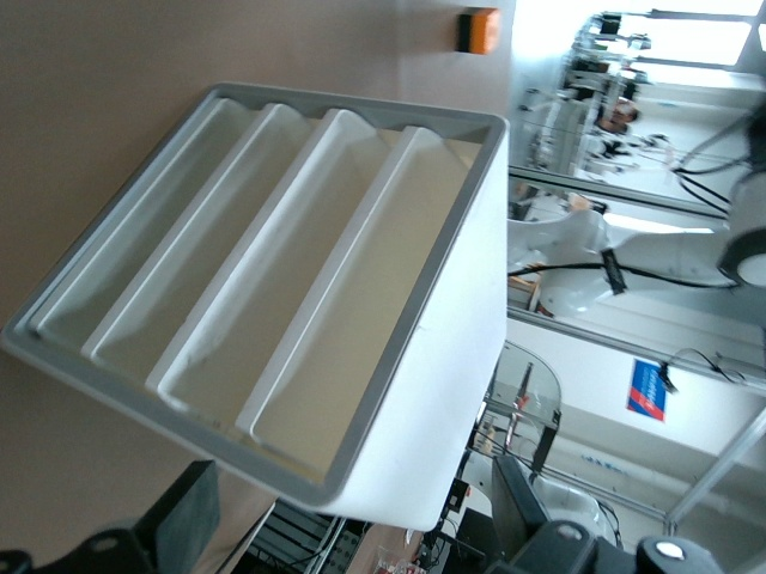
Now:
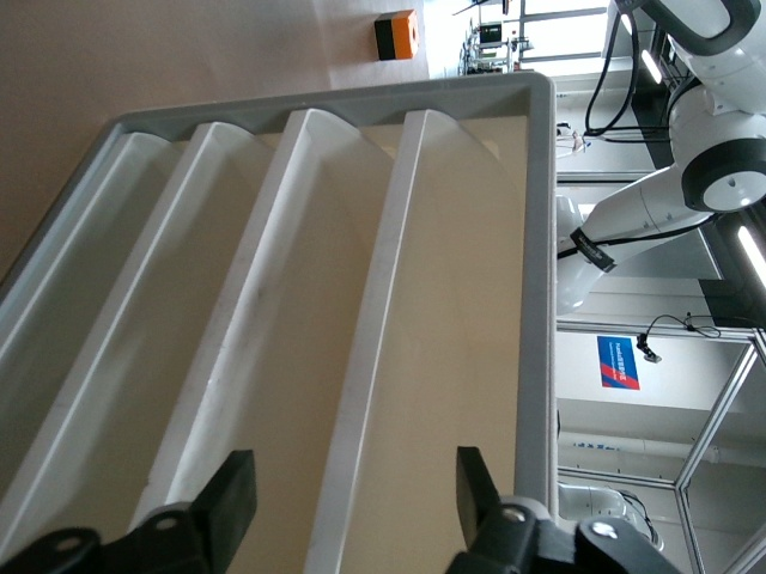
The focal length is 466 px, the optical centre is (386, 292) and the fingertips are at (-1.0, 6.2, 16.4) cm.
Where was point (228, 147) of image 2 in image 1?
[283, 123]
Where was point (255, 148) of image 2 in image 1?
[303, 126]
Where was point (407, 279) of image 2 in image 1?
[382, 239]
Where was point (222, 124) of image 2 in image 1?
[283, 106]
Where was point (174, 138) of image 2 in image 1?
[251, 107]
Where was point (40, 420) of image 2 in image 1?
[132, 275]
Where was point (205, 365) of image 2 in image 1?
[231, 264]
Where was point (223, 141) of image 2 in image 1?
[281, 118]
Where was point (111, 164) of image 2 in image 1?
[205, 118]
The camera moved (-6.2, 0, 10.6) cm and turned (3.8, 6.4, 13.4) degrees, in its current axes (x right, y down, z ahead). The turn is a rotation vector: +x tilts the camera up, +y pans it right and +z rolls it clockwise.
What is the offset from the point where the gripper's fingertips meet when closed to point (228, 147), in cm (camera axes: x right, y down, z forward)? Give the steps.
Same point in image 1: (283, 123)
Lens distortion: small
Without the rotation = (283, 123) rotated by (-3.8, -6.4, -13.4) degrees = (196, 186)
Parallax in y = 186 - 147 = 39 px
Pixels from centre = 186 - 292 = -106 px
Depth = (focal length × move down - pixels from centre × move ahead) / parallax = (466 × 0 - (-106) × 10.6) / 39 = (0 - (-1123.6)) / 39 = 1123.6 / 39 = 28.8 cm
Right of the camera ≈ -9.9 cm
Down from the camera ≈ -9.0 cm
Offset = (right, down, depth) - fingertips = (-9.9, -9.0, 28.8) - (-1.0, 6.2, 16.4) = (-8.9, -15.2, 12.4) cm
If I closed now, would that point be between the fingertips? no
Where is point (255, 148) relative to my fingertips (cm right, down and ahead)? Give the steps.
Same point in image 1: (303, 126)
Lens distortion: small
Without the rotation = (303, 126) rotated by (-3.8, -6.4, -13.4) degrees = (217, 185)
Parallax in x = 217 - 255 = -38 px
Pixels from centre = 217 - 386 = -169 px
Depth = (focal length × move right - pixels from centre × move ahead) / parallax = (466 × (-6.2) - (-169) × 10.6) / (-38) = (-2889.2 - (-1791.4)) / (-38) = -1097.8 / (-38) = 28.9 cm
Right of the camera = (x - centre x) × depth / focal length = (255 - 386) × 28.9 / 466 = -8.1 cm
Down from the camera = (y - centre y) × depth / focal length = (148 - 292) × 28.9 / 466 = -8.9 cm
Offset = (right, down, depth) - fingertips = (-8.1, -8.9, 28.9) - (-1.0, 6.2, 16.4) = (-7.1, -15.1, 12.5) cm
If I closed now, would that point be between the fingertips? no
